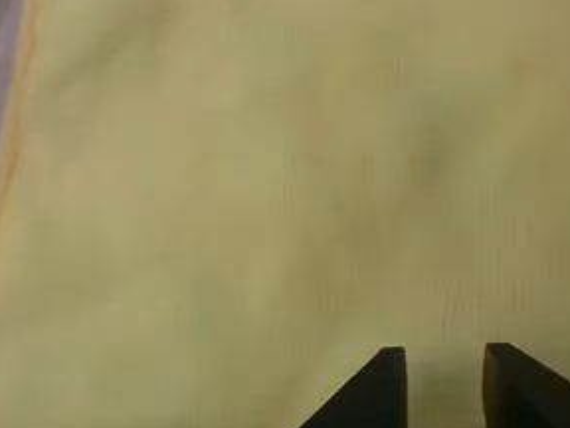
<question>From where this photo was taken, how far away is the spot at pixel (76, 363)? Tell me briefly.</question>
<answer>The depth is 15.0 cm.</answer>
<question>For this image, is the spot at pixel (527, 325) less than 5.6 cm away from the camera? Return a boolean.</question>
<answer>False</answer>
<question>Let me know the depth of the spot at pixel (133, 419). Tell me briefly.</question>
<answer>Roughly 13.9 cm.</answer>
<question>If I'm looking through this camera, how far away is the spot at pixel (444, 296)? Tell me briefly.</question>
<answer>It's roughly 12.7 cm from the lens.</answer>
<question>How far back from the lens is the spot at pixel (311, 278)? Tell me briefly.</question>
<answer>14.1 cm or so.</answer>
